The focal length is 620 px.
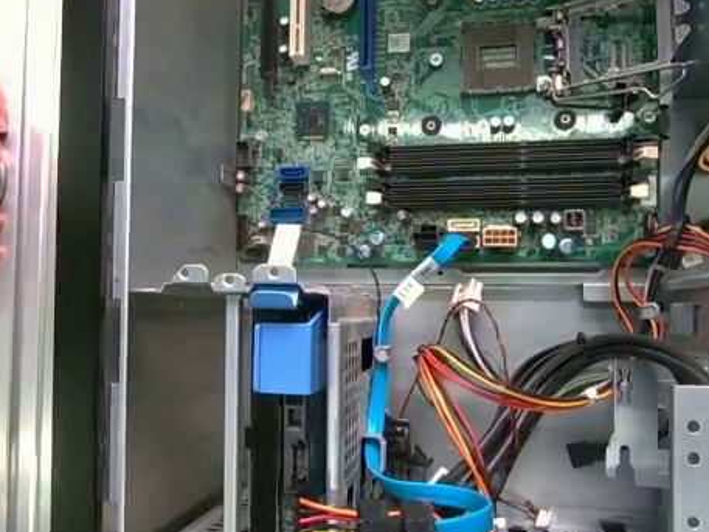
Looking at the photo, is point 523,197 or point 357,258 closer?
point 523,197

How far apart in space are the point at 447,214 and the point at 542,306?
0.077 meters

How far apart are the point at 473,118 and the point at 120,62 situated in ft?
0.660

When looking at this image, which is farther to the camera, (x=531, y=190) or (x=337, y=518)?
(x=531, y=190)

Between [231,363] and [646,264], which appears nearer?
[231,363]

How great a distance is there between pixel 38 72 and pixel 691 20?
42.5 cm

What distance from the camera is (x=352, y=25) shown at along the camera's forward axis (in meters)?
0.382

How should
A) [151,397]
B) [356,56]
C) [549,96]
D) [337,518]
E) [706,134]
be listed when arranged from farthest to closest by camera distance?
[356,56], [549,96], [706,134], [151,397], [337,518]

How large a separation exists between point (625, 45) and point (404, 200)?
0.150 metres

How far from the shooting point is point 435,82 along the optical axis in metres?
0.368

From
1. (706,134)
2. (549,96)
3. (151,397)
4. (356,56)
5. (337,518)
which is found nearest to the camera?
(337,518)

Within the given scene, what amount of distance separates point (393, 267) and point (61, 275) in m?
0.194

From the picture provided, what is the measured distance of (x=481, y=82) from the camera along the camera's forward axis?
1.178 feet

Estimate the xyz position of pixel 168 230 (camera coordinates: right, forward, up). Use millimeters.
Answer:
(-96, 317, 18)

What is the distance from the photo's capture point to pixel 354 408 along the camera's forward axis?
0.268 m

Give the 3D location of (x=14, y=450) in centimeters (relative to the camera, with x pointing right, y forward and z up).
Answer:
(-24.7, 43.9, -13.4)

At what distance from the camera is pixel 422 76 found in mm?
370

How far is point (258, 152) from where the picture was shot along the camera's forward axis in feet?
1.275

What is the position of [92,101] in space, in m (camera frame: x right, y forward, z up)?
(-0.100, 0.235, 0.062)

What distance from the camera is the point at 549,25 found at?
35.3 cm

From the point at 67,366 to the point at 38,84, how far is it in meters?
0.303

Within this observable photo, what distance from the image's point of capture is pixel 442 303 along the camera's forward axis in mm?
367

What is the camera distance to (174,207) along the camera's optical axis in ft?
1.060
